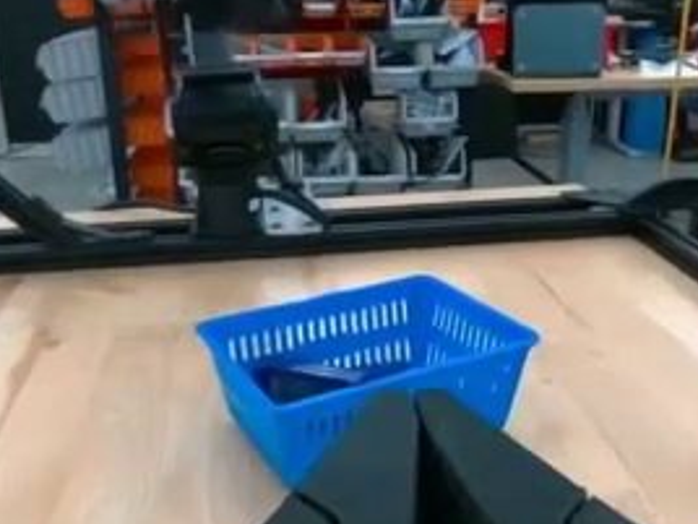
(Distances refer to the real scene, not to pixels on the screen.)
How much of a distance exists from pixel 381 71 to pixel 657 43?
3.214ft

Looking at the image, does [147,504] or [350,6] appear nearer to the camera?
[147,504]

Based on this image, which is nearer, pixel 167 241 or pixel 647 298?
pixel 647 298

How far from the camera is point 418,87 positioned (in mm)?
2151

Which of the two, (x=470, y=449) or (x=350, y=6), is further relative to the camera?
(x=350, y=6)

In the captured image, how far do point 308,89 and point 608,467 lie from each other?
1849mm

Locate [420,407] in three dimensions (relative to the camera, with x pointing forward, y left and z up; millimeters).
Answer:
(97, -8, -17)

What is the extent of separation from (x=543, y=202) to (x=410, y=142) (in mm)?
1478

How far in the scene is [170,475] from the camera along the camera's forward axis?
0.420 metres

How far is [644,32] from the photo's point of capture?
2.664m

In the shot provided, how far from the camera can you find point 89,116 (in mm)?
2533

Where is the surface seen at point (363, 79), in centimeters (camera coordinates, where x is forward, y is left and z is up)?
(217.8, -3.5, 46.5)

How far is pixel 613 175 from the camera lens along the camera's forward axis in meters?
3.363

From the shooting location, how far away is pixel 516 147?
10.785 feet

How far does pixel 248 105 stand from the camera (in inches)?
27.04

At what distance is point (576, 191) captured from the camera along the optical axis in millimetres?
821

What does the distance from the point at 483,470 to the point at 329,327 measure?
0.411 m

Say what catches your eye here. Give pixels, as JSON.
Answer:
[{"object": "blue basket", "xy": [363, 363]}]
